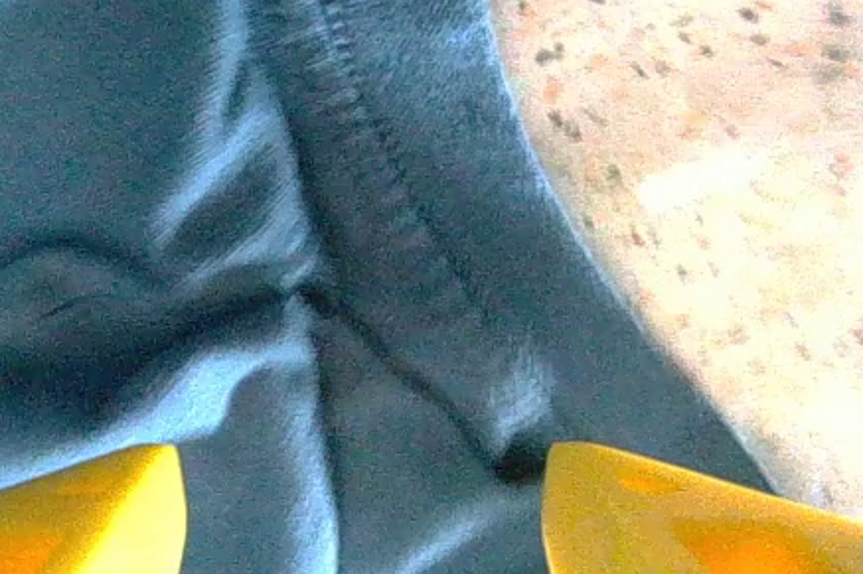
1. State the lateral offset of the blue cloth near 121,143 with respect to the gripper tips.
Left: 3.2 cm
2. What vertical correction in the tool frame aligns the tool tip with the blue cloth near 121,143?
Up: 3.3 cm
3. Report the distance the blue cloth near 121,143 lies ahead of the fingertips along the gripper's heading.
Approx. 2.7 cm
